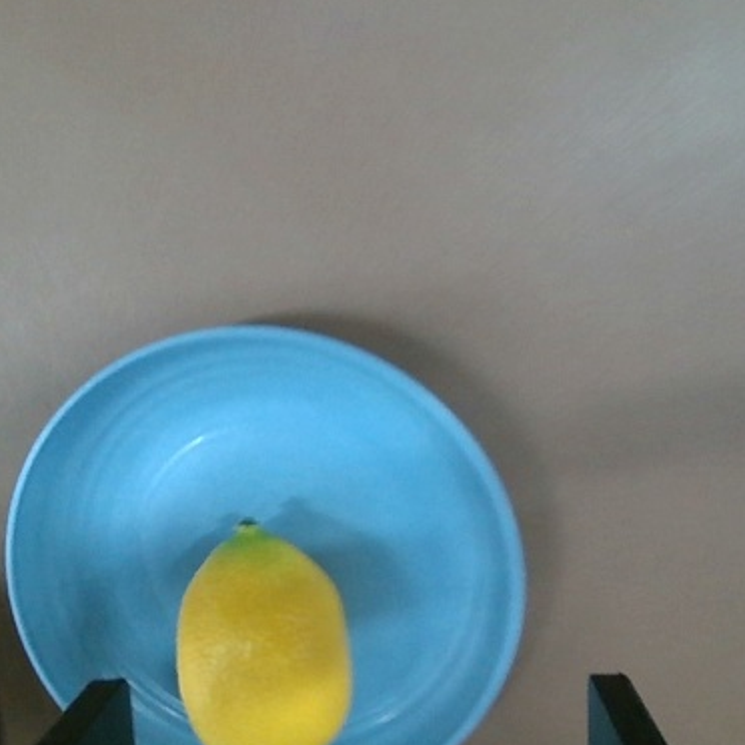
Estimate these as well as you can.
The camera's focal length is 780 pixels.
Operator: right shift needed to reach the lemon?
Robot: No
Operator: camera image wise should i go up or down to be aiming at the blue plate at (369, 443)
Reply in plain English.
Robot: Direction: up.
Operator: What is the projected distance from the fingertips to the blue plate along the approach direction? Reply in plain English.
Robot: Around 13.2 centimeters forward.
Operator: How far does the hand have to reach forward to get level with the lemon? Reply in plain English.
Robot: Still 9.1 centimeters.
